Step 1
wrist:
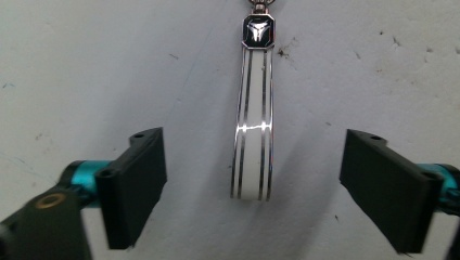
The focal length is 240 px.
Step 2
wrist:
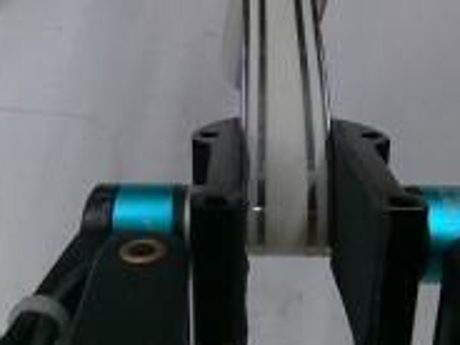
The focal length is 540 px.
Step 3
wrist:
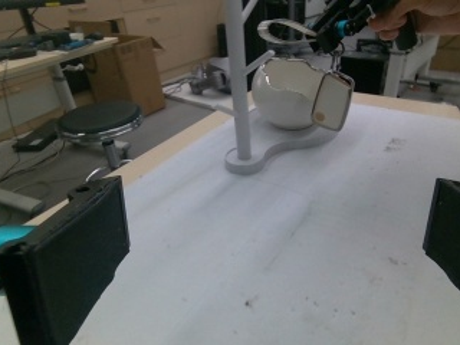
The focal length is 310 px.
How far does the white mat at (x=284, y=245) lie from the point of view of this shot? That's 323 millimeters.
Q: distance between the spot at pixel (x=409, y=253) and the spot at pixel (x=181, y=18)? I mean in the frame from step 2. Straight line: 261 millimeters.
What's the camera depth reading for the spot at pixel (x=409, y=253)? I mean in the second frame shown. It's roughly 72 millimeters from the lens.
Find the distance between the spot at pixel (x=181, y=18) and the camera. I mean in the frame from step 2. It's 307 millimeters away.
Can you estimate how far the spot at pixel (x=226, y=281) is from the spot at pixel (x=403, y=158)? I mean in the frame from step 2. I'd say 209 millimeters.
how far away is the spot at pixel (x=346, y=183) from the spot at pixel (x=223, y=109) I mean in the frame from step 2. Around 206 millimeters.
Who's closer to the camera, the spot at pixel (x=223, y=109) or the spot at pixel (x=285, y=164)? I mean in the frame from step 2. The spot at pixel (x=285, y=164).
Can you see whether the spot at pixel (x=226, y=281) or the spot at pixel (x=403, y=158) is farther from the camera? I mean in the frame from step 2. The spot at pixel (x=403, y=158) is the more distant one.
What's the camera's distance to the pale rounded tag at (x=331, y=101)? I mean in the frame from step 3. The camera is 349 millimeters from the pale rounded tag at (x=331, y=101).
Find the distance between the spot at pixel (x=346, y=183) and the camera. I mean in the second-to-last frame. Maybe 83 millimeters.
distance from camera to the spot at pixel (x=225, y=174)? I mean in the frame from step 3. Approximately 446 millimeters.
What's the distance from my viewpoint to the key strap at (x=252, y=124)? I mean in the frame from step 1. 109 millimeters.
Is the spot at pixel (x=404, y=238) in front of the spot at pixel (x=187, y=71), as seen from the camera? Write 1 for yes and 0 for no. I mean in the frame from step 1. 1
